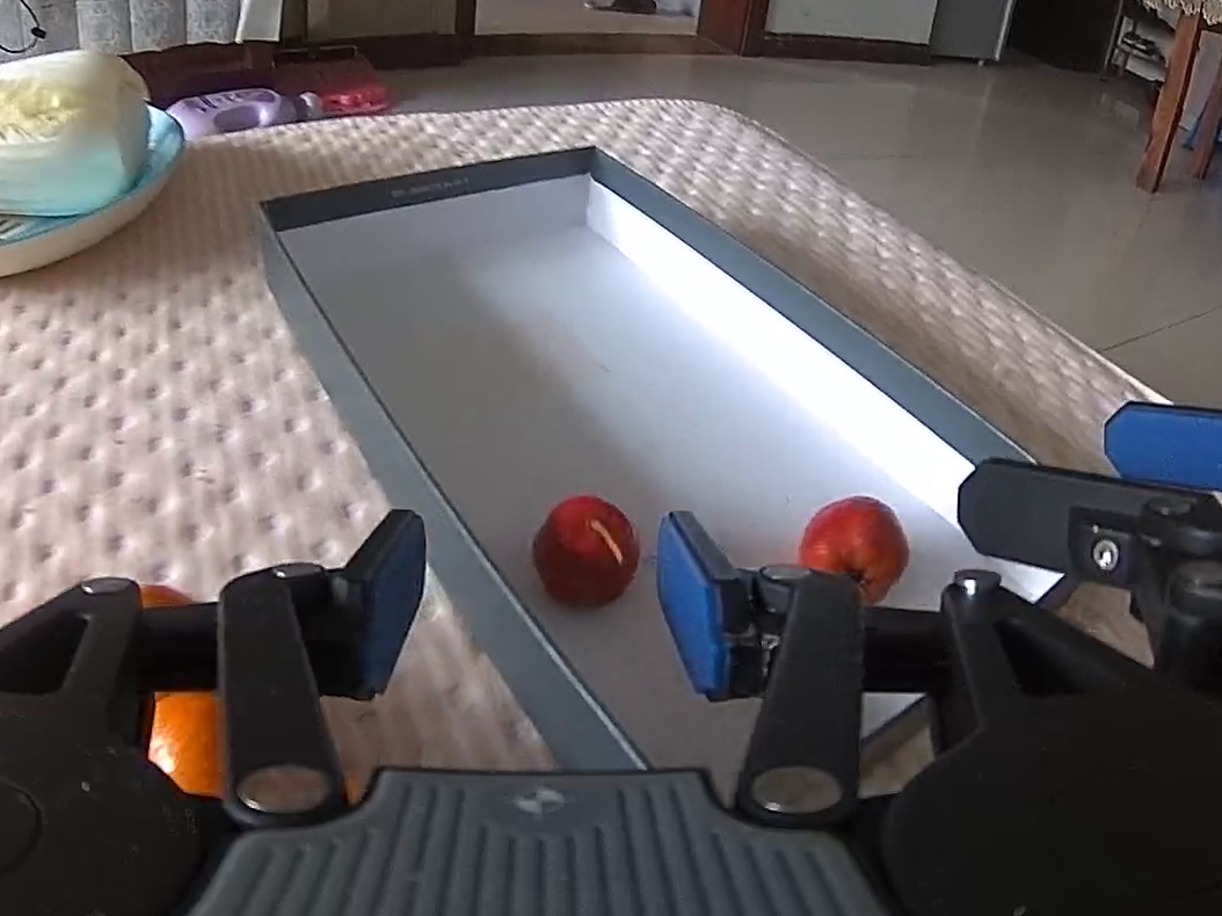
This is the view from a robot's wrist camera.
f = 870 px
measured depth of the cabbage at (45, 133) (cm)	35.9
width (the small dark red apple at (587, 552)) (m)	0.029
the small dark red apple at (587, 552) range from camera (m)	0.225
